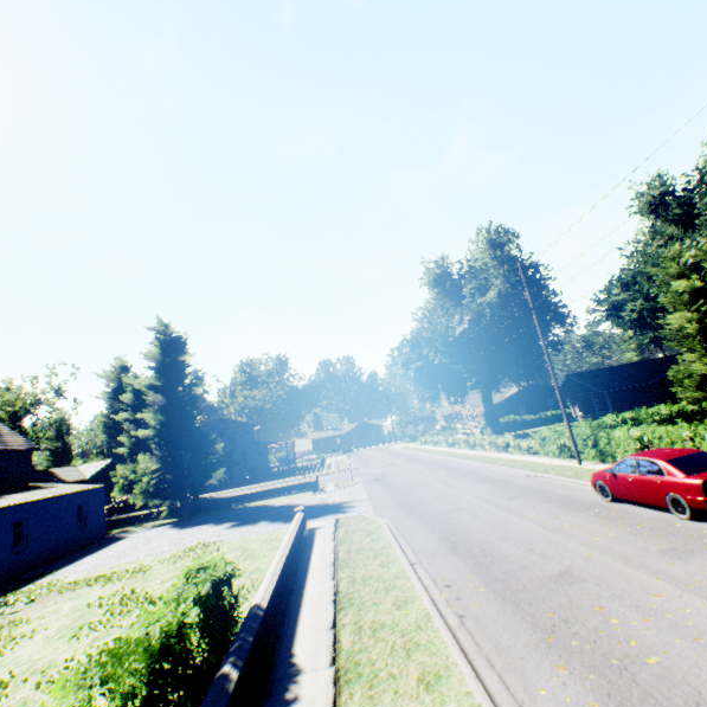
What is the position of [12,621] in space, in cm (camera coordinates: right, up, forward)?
(-1083, -850, 1223)

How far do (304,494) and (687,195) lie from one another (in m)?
50.9

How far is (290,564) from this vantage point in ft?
38.9

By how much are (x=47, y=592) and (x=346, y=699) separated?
610 inches

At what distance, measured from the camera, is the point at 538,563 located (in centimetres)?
943

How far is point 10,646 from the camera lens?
1038cm

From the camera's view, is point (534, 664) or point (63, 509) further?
point (63, 509)

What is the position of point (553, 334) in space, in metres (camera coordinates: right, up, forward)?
(28.11, 2.65, 53.21)

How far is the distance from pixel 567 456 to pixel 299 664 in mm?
22888

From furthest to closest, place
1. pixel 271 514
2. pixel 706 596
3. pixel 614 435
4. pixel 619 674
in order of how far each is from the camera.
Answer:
pixel 271 514 → pixel 614 435 → pixel 706 596 → pixel 619 674

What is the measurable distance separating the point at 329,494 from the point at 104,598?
15.5 m

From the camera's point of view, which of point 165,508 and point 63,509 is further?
point 165,508

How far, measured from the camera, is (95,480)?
5656 cm

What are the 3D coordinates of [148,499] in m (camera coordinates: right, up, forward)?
(-15.53, -11.05, 28.98)

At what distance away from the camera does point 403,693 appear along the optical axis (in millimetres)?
5625

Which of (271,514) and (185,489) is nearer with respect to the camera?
(271,514)

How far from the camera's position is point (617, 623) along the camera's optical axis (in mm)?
6489

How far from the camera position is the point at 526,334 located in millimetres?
42521

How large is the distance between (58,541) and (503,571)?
25612 millimetres

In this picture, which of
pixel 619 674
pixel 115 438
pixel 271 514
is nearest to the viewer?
pixel 619 674

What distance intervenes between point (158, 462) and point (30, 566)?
9.31 metres

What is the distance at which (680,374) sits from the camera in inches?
1023

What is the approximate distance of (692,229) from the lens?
41.2m
